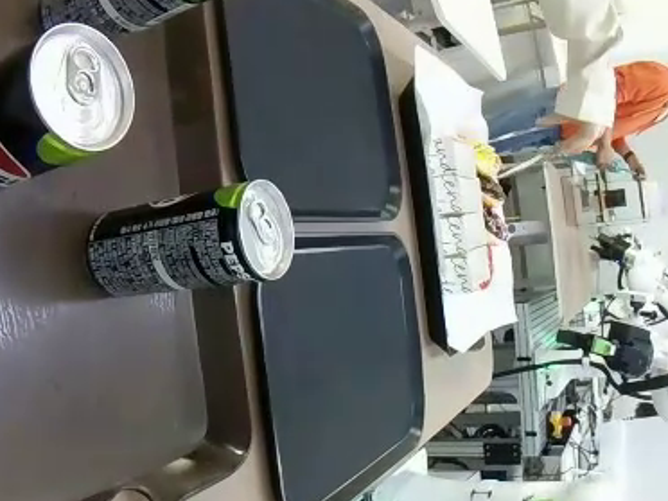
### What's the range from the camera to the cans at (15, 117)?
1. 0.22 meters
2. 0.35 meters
1.

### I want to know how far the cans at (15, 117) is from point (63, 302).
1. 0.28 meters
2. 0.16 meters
2.

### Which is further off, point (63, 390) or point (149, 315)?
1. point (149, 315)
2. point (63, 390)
1.

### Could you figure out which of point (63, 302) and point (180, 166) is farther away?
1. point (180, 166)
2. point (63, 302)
1.

